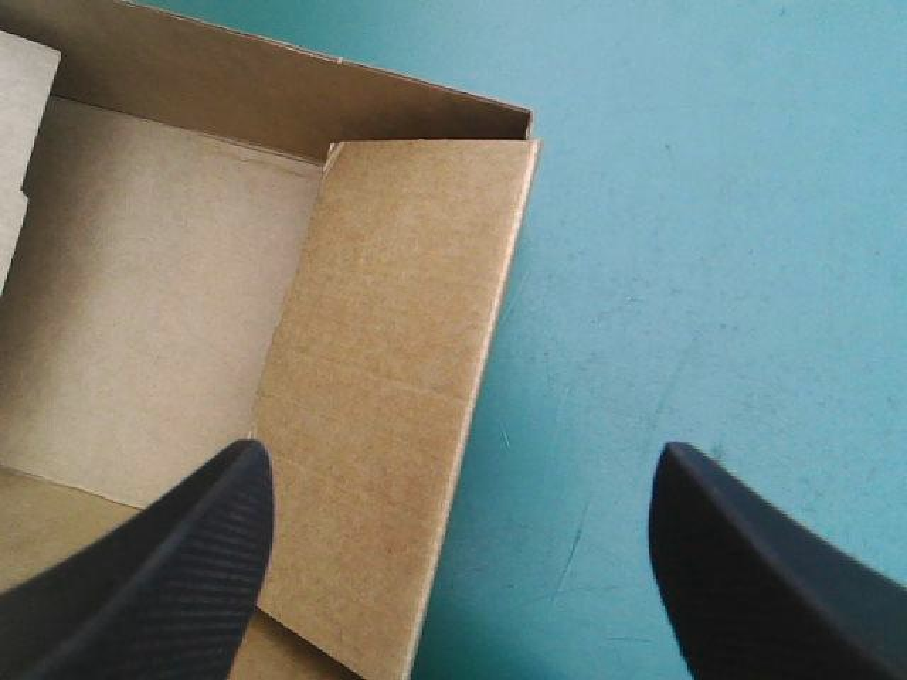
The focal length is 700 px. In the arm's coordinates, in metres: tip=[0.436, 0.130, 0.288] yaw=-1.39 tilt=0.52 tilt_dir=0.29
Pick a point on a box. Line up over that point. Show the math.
Box: pixel (269, 234)
Going straight down, the gripper lands at: (477, 444)
Offset right in the picture ≈ -0.100 m
Offset up in the picture ≈ 0.097 m
Picture right, in the arm's axes = (cos(yaw), sin(yaw)) = (cos(-1.39), sin(-1.39)) = (0.180, -0.984)
Picture up, in the arm's axes = (-sin(yaw), cos(yaw)) = (0.984, 0.180)
Move = offset right · picture right + offset up · picture up = -0.100 · (0.180, -0.984) + 0.097 · (0.984, 0.180) = (0.077, 0.116) m
New position = tip + move = (0.436, 0.130) + (0.077, 0.116) = (0.513, 0.246) m
Length of the move = √(0.077² + 0.116²) = 0.139 m
Already lined up (within 0.02 m)? 0.139 ≥ 0.02, so no
